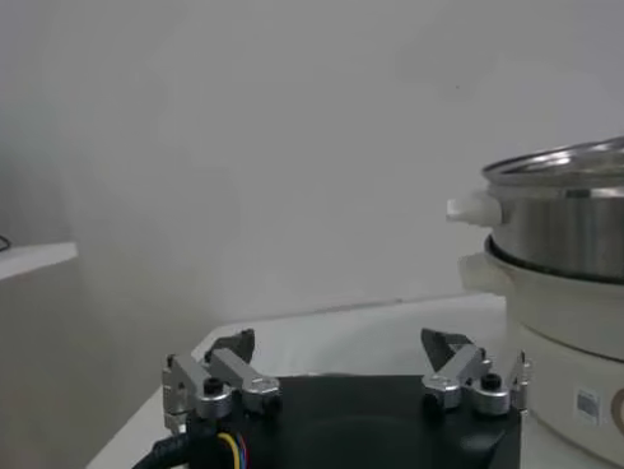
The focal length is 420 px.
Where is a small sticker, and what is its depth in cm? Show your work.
Pixel: (586, 399)
Edges: (587, 390), (587, 423)
Size in the image = 423 - 390 = 33 px
Real size ≈ 2.4 cm
Distance from the camera = focal length · real size / size in the image = 420 · 2.4 / 33 = 30.5 cm
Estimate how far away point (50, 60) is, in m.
0.699
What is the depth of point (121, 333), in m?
0.793
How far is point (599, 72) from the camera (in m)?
0.576
